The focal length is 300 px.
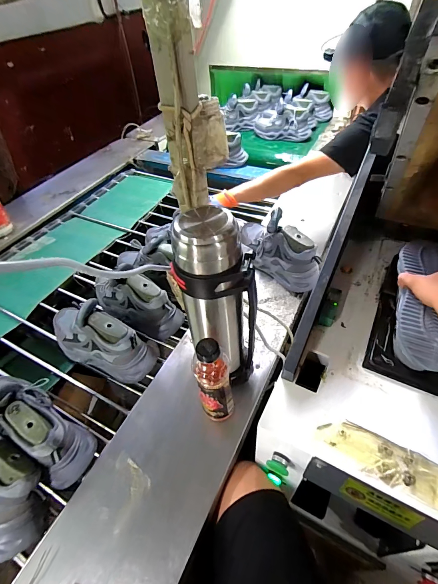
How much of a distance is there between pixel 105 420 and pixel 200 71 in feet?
6.515

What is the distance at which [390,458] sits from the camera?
1.446 feet

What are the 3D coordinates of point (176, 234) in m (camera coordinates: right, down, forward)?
(-0.062, -0.084, 0.442)

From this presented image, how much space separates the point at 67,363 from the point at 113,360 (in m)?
0.536

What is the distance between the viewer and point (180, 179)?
1.609 feet

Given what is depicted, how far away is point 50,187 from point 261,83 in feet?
4.401

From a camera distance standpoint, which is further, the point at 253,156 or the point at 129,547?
the point at 253,156

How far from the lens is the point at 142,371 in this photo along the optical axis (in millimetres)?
724

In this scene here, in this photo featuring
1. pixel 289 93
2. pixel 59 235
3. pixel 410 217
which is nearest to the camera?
pixel 410 217

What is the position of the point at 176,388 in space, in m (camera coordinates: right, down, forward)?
(-0.095, 0.217, 0.686)

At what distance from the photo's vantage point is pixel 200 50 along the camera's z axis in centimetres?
178.1

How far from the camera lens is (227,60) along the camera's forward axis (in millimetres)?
1816

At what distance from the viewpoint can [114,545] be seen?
1.665 feet

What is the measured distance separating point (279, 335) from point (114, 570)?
545 mm

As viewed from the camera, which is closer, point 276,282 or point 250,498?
point 250,498

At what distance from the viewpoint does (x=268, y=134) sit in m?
1.584

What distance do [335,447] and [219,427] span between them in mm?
252

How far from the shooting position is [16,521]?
515mm

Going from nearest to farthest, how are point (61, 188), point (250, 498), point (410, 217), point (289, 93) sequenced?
1. point (250, 498)
2. point (410, 217)
3. point (61, 188)
4. point (289, 93)

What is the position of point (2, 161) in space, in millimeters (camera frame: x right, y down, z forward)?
(-816, -490, 1146)

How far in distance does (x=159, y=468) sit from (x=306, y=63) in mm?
2094

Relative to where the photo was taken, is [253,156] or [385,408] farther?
[253,156]

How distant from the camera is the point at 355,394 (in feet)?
1.672
